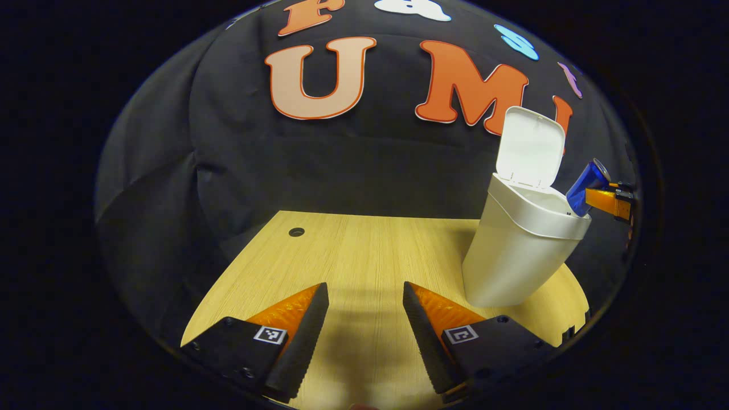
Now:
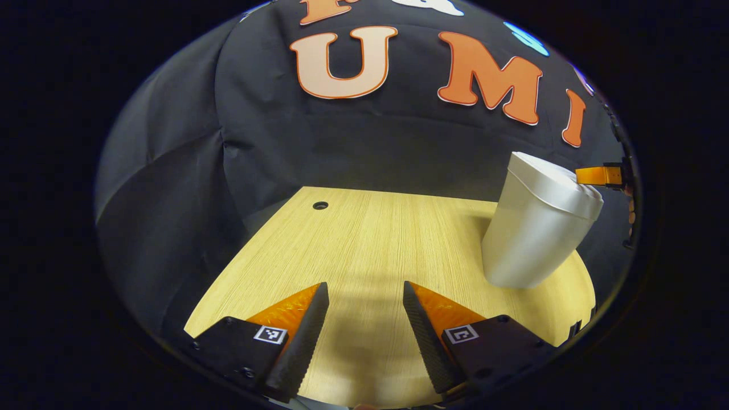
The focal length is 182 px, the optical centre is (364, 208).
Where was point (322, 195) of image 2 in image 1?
[297, 220]
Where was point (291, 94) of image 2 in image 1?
[264, 113]
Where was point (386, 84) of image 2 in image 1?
[362, 102]
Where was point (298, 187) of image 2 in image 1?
[273, 212]
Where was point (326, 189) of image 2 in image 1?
[301, 213]
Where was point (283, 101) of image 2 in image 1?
[256, 121]
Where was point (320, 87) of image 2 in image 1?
[293, 107]
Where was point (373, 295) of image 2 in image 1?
[352, 325]
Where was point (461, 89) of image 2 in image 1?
[440, 105]
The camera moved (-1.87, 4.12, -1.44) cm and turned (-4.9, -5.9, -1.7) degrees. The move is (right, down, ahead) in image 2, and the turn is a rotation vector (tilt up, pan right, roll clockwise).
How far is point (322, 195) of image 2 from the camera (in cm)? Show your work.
Match in image 1: (297, 220)
Lens distortion: small
Corrected for the turn = (297, 220) rotated by (4.9, 5.9, 1.7) degrees = (318, 203)
Shift in y = 203 - 195 = 8 px, too small to triangulate
Depth ≈ 68.8 cm
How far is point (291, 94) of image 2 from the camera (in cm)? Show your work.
Match in image 1: (264, 113)
Lens distortion: too large to triangulate
Depth ≈ 41.6 cm
